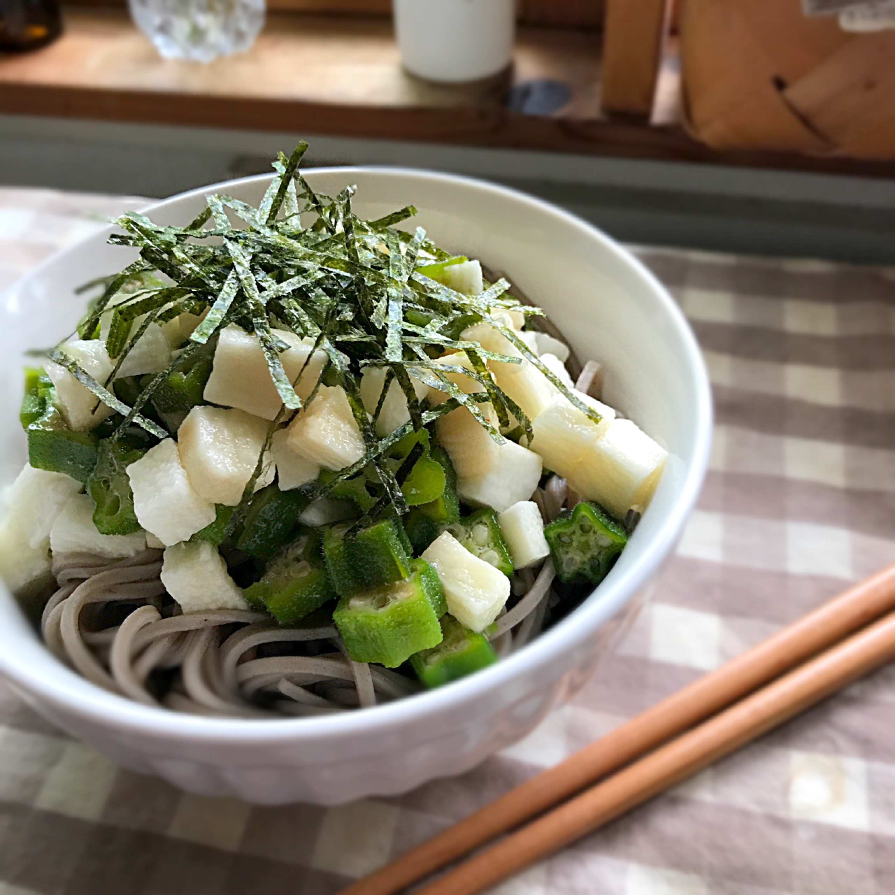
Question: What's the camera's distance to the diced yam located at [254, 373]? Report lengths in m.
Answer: about 0.274 m

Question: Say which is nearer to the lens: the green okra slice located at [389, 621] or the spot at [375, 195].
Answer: the green okra slice located at [389, 621]

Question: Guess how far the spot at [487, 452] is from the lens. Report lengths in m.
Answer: about 0.285 m

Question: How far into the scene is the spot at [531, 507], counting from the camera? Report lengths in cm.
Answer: about 29.0 cm

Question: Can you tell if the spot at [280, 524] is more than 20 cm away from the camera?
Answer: yes

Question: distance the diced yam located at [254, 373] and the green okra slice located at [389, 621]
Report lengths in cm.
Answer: about 5.5 cm

